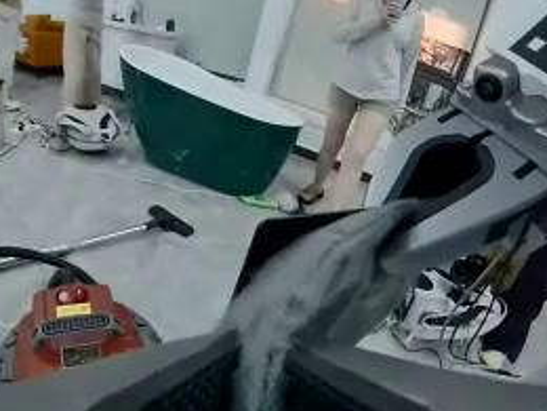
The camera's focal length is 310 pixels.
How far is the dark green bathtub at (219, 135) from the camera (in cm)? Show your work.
Real size ≈ 104.3 cm
Edges: (125, 92), (280, 163)
Size in pixels = √((280 - 125)² + (163 - 92)²) = 170 px
Depth = focal length · real size / size in pixels = 310 · 104.3 / 170 = 190.2 cm
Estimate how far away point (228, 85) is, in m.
2.191
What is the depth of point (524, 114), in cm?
13.8
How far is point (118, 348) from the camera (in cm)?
45.0
